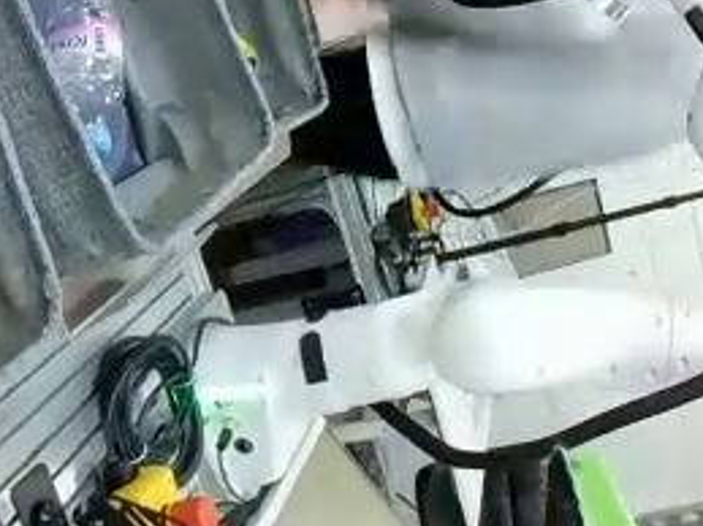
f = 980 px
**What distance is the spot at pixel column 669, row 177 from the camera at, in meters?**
3.517

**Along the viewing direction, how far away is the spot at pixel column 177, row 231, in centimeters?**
59.0

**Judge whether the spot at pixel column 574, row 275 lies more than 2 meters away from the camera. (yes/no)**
Yes

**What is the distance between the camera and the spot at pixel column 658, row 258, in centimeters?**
367.8

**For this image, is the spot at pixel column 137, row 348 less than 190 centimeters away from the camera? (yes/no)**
Yes

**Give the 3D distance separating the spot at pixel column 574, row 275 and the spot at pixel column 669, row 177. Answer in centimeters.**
53.7

